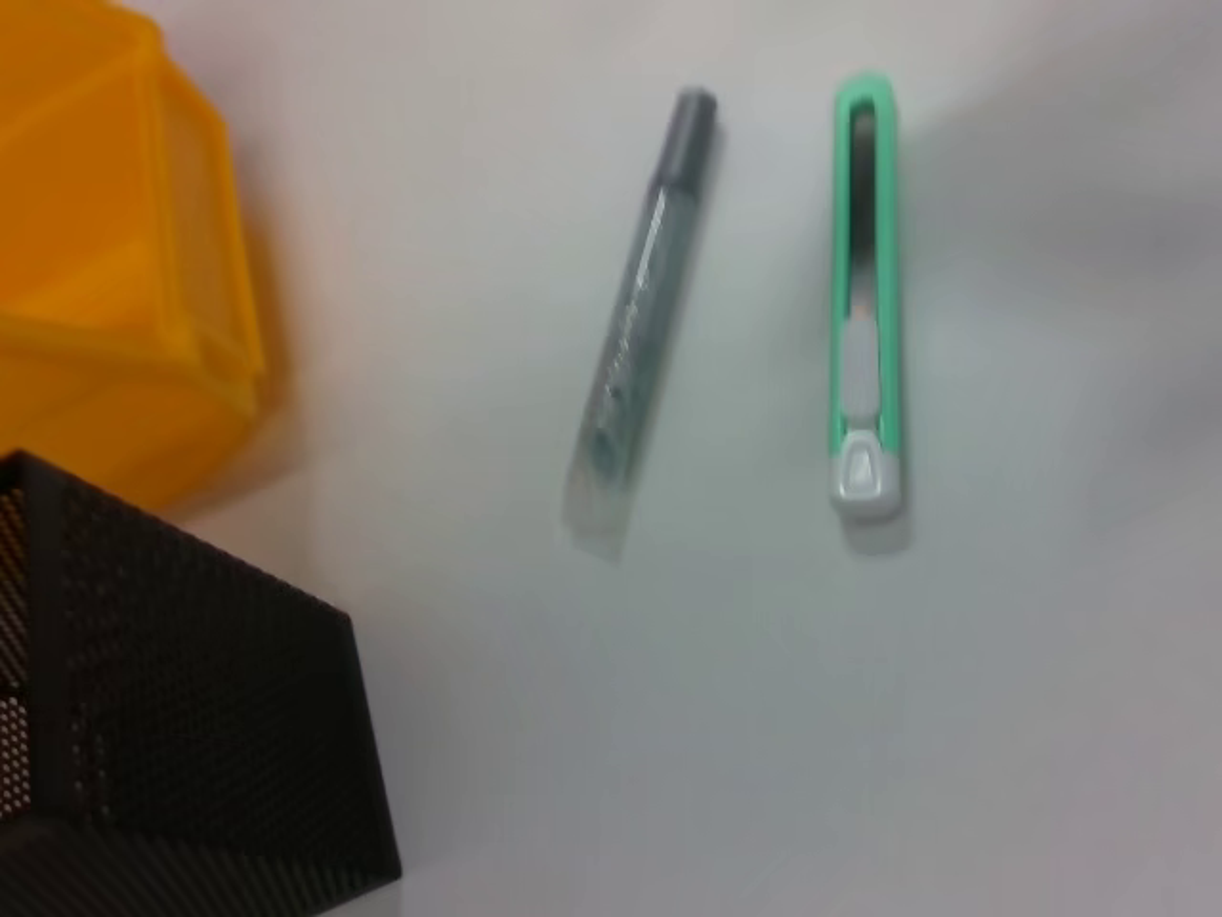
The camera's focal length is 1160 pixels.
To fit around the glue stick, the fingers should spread 0.8 in.
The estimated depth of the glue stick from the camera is 13.3 in.
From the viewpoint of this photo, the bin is 17.1 in away.
